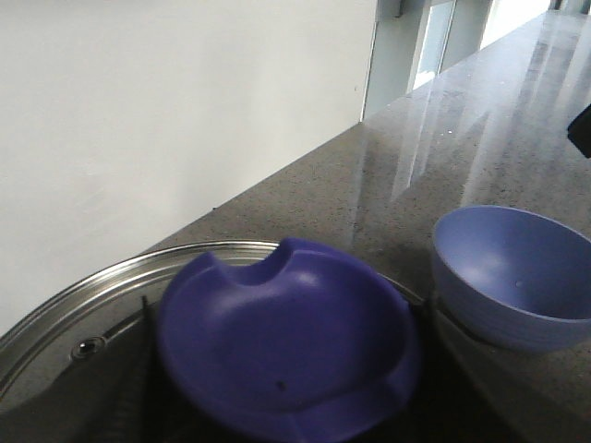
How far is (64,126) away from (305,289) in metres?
0.300

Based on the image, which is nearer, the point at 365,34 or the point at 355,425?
the point at 355,425

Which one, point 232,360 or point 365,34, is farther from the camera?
point 365,34

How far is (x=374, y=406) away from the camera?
0.295 ft

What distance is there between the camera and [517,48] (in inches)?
50.42

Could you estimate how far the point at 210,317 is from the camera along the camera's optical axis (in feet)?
0.339

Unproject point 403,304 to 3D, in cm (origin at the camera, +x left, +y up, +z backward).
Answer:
(-2.6, -2.4, -11.0)

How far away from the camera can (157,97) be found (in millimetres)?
406

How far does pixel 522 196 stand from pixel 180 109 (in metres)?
0.441

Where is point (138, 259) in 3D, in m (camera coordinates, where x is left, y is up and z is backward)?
(0.063, -0.023, -0.182)

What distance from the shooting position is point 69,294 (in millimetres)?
168

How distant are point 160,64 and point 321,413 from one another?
368mm

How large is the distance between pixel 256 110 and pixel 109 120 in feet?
0.644

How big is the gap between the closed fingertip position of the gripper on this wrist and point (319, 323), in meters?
0.012

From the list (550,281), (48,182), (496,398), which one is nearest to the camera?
(496,398)

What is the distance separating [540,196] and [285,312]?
58.6 centimetres

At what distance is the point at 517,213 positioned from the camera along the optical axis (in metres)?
0.431

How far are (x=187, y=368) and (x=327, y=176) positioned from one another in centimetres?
51.7

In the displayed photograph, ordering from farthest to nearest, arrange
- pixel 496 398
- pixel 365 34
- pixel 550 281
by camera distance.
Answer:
1. pixel 365 34
2. pixel 550 281
3. pixel 496 398

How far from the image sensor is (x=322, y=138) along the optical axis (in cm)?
70.1

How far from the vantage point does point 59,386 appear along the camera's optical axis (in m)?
0.063

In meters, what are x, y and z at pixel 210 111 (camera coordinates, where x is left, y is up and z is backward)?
(0.089, 0.095, -0.470)

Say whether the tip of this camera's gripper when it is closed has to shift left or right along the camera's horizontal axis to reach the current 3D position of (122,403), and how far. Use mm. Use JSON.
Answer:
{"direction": "left", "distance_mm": 31}

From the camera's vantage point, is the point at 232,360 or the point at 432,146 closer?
the point at 232,360

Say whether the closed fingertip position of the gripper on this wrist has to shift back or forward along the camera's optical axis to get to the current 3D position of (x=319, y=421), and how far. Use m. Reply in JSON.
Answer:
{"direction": "back", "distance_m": 0.030}

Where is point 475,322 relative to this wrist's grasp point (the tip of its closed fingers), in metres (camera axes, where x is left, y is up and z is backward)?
(-0.138, -0.059, -0.236)

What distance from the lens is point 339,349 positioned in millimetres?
103
